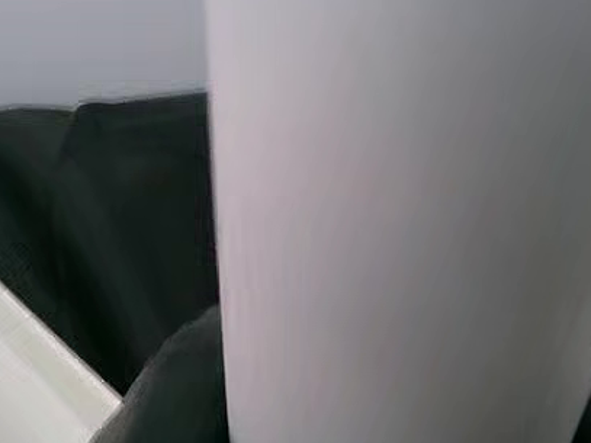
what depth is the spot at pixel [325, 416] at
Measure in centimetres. approx. 5.2 cm
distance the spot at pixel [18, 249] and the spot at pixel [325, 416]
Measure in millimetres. approx. 223 mm
